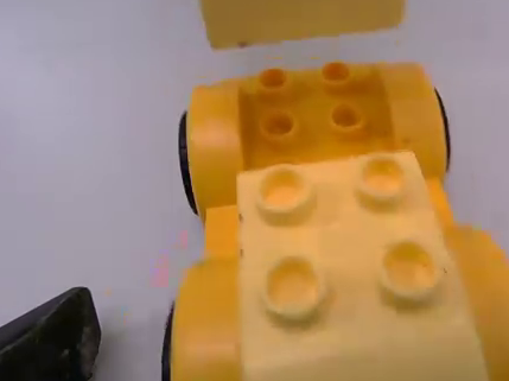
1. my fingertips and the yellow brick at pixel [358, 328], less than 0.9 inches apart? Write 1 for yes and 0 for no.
0
